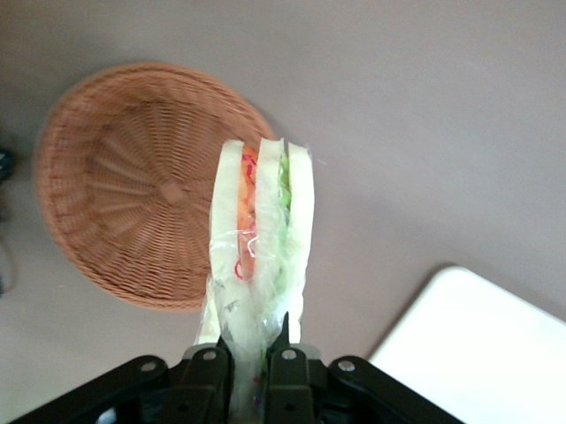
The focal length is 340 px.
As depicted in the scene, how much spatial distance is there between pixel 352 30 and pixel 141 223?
1.137 feet

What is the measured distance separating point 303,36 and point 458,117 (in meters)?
0.21

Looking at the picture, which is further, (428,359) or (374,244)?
(428,359)

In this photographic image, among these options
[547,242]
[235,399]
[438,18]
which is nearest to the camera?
[235,399]

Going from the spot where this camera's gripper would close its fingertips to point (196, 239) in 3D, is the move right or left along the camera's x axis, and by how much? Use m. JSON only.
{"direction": "left", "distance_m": 0.104}

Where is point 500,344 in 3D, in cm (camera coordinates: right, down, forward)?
(31.8, 18.9, 50.5)

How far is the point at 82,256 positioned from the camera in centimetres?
42.3

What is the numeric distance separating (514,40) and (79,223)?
0.56 m

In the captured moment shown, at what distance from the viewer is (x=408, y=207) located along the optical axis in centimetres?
44.6

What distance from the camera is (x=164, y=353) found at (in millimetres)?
525

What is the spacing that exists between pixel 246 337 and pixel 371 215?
35.1 cm

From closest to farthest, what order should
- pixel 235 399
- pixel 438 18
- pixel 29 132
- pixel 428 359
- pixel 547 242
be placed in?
1. pixel 235 399
2. pixel 438 18
3. pixel 29 132
4. pixel 547 242
5. pixel 428 359

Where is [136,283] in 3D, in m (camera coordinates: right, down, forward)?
(-0.192, 0.087, 0.441)

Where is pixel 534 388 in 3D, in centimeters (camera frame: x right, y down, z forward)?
(38.6, 26.6, 52.9)

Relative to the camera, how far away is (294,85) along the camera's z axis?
402 mm

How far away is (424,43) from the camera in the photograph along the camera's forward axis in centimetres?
38.7

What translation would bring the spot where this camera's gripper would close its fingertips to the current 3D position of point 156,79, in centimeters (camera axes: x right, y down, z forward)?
(-12.2, -19.6, 19.2)

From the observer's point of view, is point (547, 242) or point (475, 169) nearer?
point (475, 169)

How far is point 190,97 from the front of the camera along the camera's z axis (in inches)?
14.93

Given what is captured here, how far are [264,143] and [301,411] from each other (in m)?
0.11

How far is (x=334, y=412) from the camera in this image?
0.11 meters

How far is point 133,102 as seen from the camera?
0.39 m

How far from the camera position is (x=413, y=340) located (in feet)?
1.66

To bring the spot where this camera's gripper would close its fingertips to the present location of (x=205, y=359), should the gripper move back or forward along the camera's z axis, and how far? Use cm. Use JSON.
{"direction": "back", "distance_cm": 5.0}

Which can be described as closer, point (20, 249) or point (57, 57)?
point (57, 57)

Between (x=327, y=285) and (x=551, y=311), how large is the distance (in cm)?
32.5

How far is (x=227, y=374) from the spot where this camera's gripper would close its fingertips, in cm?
5.0
